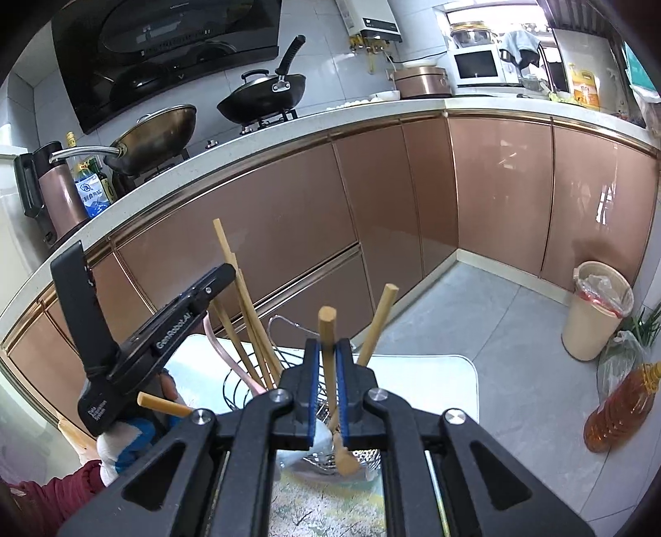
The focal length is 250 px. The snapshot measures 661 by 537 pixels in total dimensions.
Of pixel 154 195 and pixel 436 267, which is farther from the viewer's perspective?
pixel 436 267

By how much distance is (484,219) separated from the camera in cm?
93.1

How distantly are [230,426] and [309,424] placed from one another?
0.025 metres

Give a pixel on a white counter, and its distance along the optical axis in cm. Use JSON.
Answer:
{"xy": [267, 138], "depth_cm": 48.4}

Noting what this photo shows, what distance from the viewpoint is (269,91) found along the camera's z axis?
1.935 ft

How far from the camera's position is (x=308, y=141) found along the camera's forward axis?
0.546 m

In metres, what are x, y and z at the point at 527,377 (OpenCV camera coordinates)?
(0.672, 0.333, 0.605)

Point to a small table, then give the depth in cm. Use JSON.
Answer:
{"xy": [446, 376], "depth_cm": 30.4}

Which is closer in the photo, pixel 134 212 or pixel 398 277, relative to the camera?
pixel 134 212

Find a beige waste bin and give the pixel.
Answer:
(596,310)

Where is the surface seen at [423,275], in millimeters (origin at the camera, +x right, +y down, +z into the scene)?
(410, -12, 1027)

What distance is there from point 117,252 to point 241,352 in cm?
40.1

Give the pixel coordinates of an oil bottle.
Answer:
(620,408)

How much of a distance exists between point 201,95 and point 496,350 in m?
1.526

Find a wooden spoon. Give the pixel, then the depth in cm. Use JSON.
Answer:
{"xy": [328, 330], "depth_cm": 12.2}

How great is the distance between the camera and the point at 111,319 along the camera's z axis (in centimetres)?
41.1

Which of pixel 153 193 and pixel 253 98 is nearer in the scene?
pixel 153 193

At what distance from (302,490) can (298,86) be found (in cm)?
96.7

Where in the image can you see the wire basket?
[247,371]

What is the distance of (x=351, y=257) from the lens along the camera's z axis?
75.2 centimetres

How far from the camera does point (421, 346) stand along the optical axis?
2.885 feet

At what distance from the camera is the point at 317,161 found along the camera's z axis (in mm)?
580

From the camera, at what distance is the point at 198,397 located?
38.0 cm
